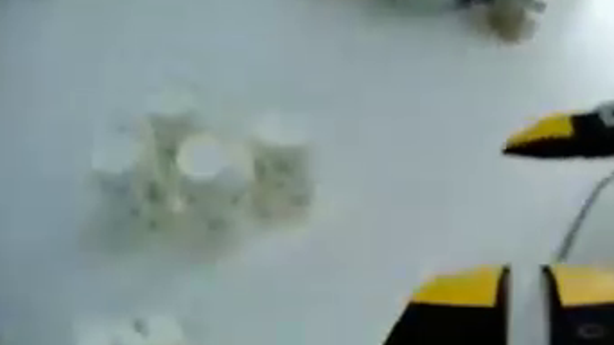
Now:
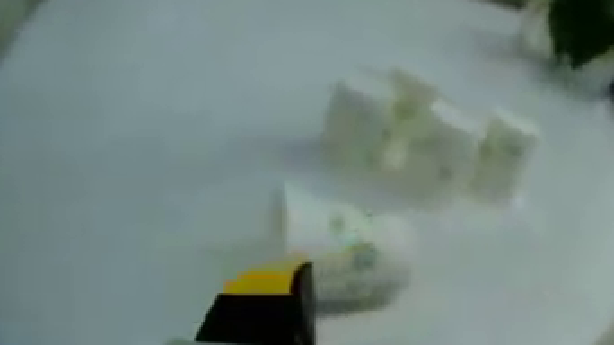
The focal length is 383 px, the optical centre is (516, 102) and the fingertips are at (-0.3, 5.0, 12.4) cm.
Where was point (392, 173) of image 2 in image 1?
[176, 226]
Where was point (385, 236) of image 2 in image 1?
[161, 342]
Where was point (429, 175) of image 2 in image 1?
[203, 229]
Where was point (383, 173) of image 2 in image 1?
[167, 231]
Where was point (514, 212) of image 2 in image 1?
[315, 221]
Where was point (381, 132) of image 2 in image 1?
[146, 193]
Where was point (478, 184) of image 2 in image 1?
[264, 209]
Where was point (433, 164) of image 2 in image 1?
[201, 220]
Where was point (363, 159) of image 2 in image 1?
[149, 223]
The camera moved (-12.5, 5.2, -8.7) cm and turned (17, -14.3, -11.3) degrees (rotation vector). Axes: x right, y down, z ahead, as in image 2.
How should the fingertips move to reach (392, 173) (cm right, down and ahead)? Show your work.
Match in image 1: (176, 226)
Lens distortion: too large to triangulate
Depth ≈ 32.4 cm
Right of the camera ≈ -11.0 cm
Down from the camera ≈ 6.3 cm
Offset = (right, down, depth) - fingertips = (-11.0, 6.3, 32.4) - (-0.3, 5.0, 12.4) = (-10.7, 1.3, 20.0) cm
Is that point where the fingertips would close? no
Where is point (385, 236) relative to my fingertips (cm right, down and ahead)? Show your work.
Match in image 1: (161, 342)
Lens distortion: too large to triangulate
Depth ≈ 20.2 cm
Right of the camera ≈ -7.6 cm
Down from the camera ≈ 7.7 cm
Offset = (right, down, depth) - fingertips = (-7.6, 7.7, 20.2) - (-0.3, 5.0, 12.4) = (-7.3, 2.7, 7.8) cm
Is that point where the fingertips would close? no
